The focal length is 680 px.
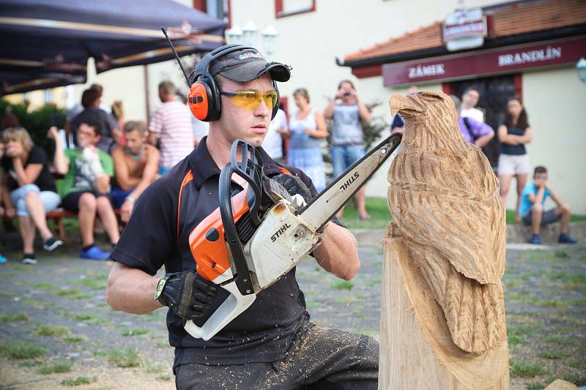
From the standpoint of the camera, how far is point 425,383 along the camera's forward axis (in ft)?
5.73

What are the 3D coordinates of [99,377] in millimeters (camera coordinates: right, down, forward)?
(-1067, 1004, 3738)

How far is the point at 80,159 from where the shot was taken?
766 cm

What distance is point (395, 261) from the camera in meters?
1.82

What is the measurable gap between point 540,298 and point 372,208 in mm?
6219

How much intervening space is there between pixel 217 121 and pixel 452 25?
1121 cm

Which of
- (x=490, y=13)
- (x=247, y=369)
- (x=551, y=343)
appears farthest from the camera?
(x=490, y=13)

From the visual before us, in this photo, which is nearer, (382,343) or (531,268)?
(382,343)

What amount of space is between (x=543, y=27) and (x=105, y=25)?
308 inches

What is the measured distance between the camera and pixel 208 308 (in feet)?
6.90

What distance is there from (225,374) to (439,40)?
12.1m

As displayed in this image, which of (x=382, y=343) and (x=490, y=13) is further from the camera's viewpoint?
(x=490, y=13)

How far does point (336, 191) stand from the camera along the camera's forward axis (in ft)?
6.19

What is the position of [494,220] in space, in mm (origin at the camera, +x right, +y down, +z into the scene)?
(530, 68, 1791)

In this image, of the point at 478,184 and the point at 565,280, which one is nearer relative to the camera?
the point at 478,184

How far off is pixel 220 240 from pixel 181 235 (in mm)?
412

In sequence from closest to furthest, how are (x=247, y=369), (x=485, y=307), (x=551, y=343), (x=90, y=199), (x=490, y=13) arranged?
1. (x=485, y=307)
2. (x=247, y=369)
3. (x=551, y=343)
4. (x=90, y=199)
5. (x=490, y=13)

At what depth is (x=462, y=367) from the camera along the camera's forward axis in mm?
1746

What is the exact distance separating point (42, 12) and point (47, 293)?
10.1 ft

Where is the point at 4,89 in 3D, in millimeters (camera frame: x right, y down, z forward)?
(-4529, -1653, 10641)

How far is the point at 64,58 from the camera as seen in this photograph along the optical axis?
930 centimetres

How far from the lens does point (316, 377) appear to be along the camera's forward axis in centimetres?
221

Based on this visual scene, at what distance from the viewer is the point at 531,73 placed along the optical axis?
12.3 m
